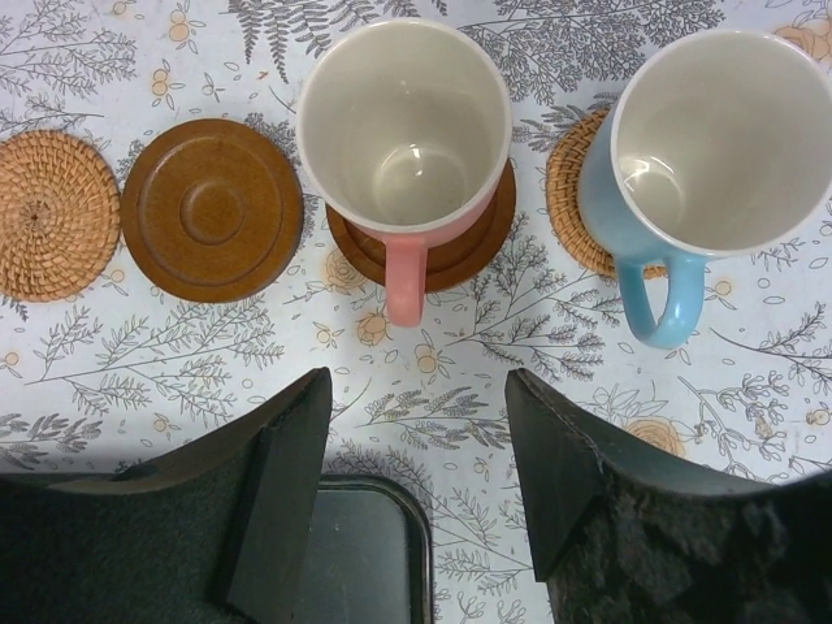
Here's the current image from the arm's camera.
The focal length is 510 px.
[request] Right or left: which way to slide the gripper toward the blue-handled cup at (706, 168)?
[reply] right
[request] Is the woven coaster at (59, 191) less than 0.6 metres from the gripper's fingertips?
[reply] Yes.
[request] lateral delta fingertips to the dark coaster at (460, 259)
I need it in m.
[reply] right by 0.023
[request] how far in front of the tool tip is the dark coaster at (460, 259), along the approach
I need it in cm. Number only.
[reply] 12.9
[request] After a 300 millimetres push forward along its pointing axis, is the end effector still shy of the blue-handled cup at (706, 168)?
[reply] No.
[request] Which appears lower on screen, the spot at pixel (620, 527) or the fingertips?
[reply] The spot at pixel (620, 527).
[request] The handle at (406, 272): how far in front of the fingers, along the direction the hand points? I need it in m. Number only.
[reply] 0.062
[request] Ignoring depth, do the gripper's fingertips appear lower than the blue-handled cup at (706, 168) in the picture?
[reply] Yes.
